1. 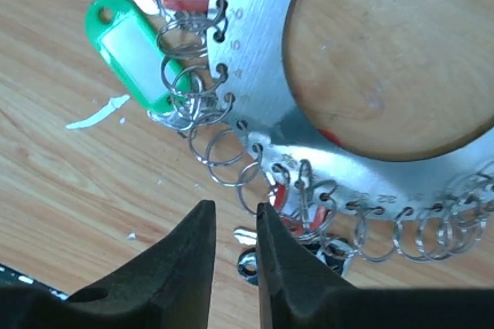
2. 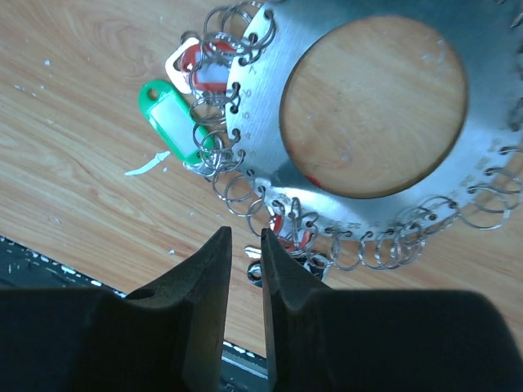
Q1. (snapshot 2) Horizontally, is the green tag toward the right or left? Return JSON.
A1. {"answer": "left"}

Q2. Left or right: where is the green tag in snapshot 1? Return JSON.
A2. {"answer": "left"}

